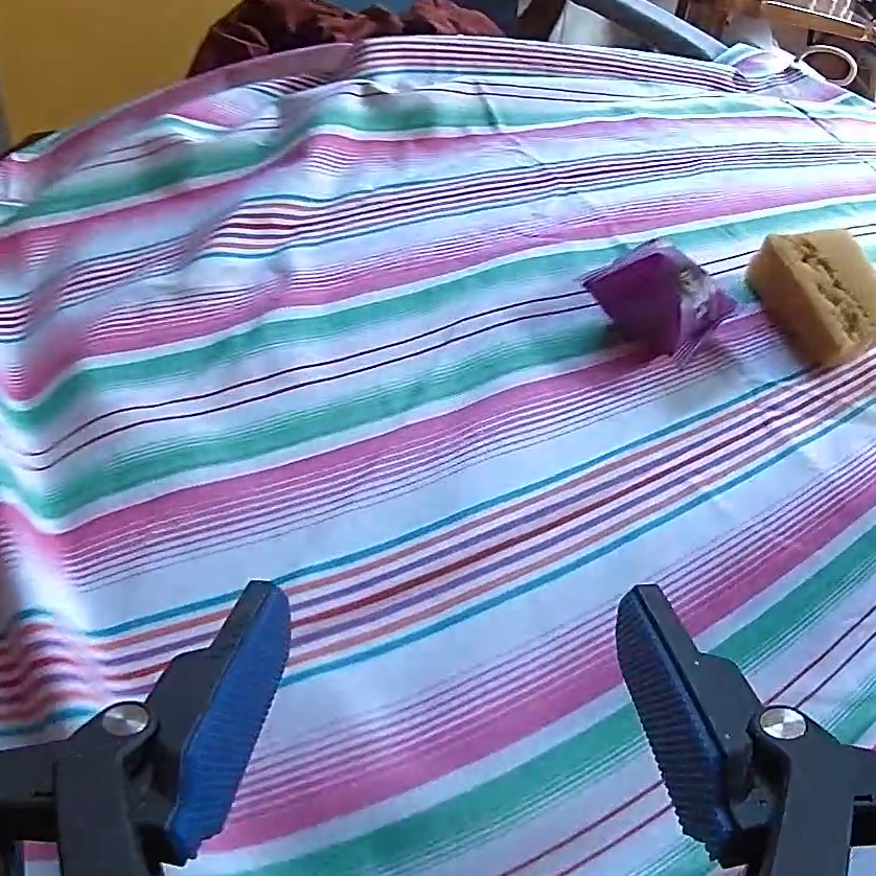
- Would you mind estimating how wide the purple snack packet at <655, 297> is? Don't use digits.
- Forty-seven millimetres.
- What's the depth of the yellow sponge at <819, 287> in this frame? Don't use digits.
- Two hundred sixty-four millimetres.
